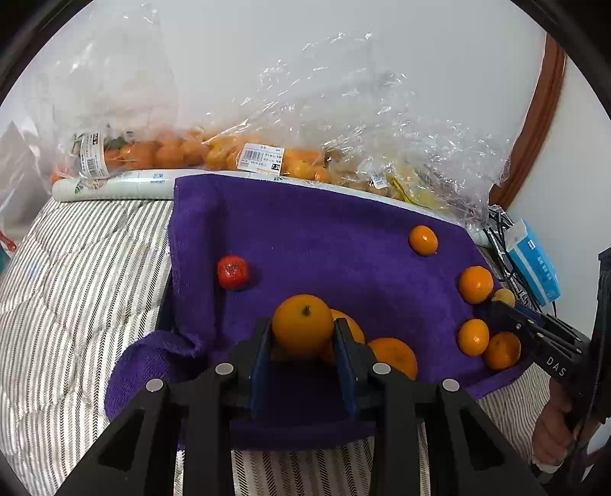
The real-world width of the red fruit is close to 2 centimeters.
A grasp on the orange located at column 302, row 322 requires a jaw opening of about 3 centimeters.
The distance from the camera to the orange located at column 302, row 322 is 10 centimeters.
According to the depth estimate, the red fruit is 15 centimeters from the camera.
